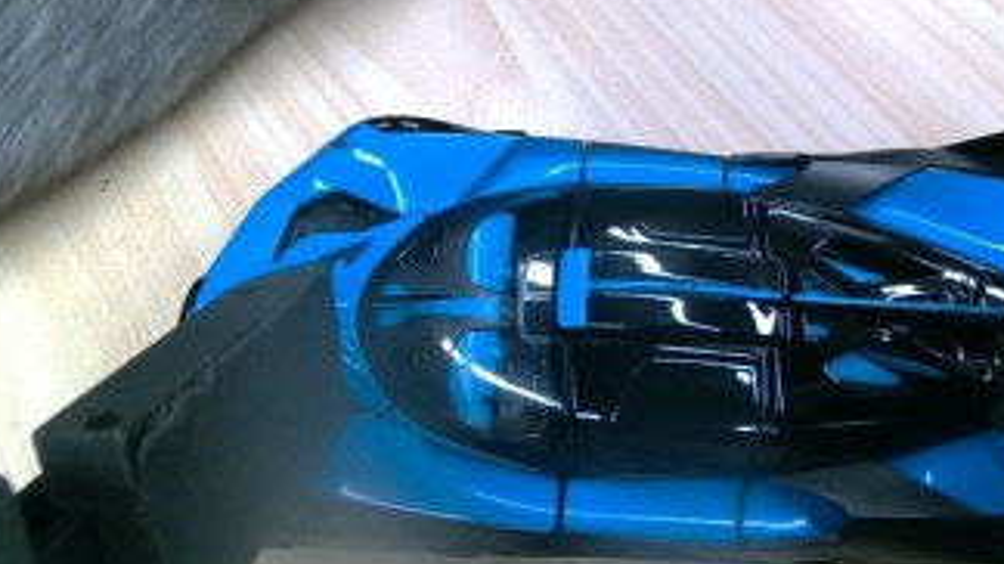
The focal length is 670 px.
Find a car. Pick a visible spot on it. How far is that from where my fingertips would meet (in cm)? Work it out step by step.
Where the fingertips would meet: pixel (659, 299), depth: about 11.2 cm
Car: pixel (673, 339), depth: about 8.9 cm
Ahead = object depth - fingertip depth = 8.9 - 11.2 = -2.3 cm
Right of the fingertips: about 0.0 cm
Down from the fingertips: about 0.4 cm
Straight-line distance = sqrt(ahead^2 + right^2 + down^2) = sqrt((-2.3)^2 + 0.0^2 + 0.4^2) = 2.3 cm
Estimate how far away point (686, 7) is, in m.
0.163
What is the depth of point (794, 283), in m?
0.092
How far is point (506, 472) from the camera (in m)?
0.089
